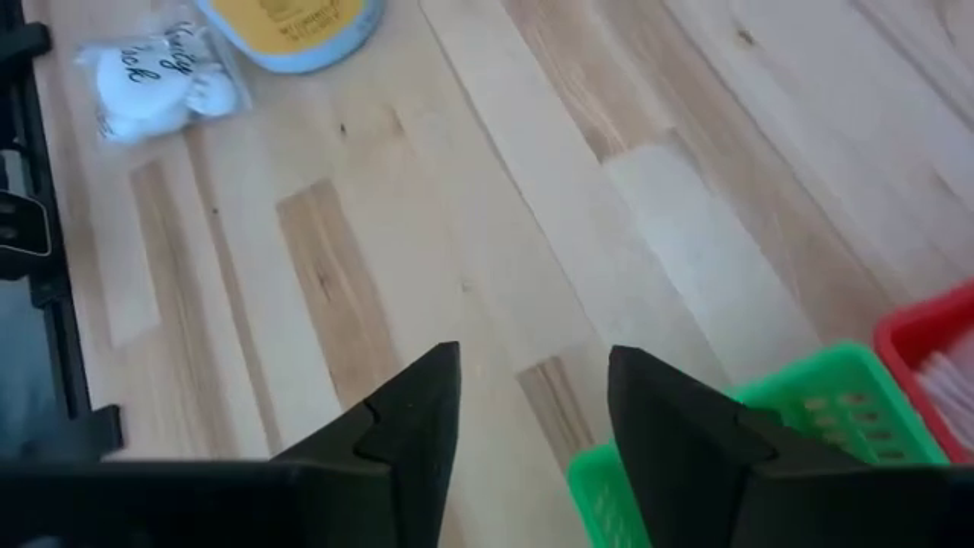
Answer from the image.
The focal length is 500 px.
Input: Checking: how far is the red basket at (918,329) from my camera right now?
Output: Around 0.168 m.
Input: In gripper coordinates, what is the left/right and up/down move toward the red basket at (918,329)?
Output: Move the gripper 0.138 m right and 0.021 m down.
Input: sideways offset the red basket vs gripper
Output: My estimate is 0.138 m right.
